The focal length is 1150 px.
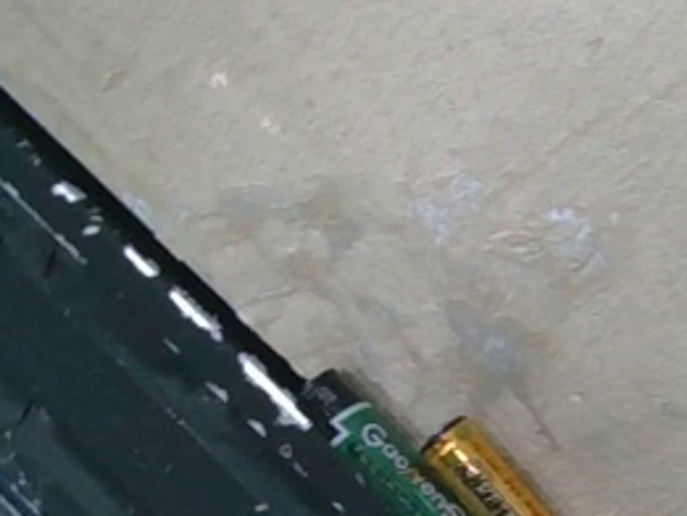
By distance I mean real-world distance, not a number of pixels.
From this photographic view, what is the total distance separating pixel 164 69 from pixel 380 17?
0.146 feet

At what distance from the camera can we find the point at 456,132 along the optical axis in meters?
0.194

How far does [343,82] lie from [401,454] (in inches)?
2.55

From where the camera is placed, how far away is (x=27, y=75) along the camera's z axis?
23.5 centimetres

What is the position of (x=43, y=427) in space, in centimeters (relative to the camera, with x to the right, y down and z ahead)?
(-5.9, 3.5, 23.8)

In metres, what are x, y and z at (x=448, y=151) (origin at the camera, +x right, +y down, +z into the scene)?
(0.018, -0.018, 0.195)

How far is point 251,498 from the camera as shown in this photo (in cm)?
21.8

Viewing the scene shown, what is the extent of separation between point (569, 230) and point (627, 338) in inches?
0.79

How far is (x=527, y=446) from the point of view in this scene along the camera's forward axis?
0.194 meters

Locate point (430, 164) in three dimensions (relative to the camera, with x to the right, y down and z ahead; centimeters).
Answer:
(1.5, -1.6, 19.7)

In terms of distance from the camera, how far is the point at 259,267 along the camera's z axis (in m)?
0.215

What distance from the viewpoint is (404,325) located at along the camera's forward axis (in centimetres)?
20.2

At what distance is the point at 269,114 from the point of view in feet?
0.690

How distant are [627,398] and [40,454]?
0.122 meters

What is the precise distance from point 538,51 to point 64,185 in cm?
9.7

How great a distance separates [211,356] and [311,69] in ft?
0.184

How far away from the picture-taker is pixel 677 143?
17.7 cm

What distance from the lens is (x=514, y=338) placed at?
19.3 cm
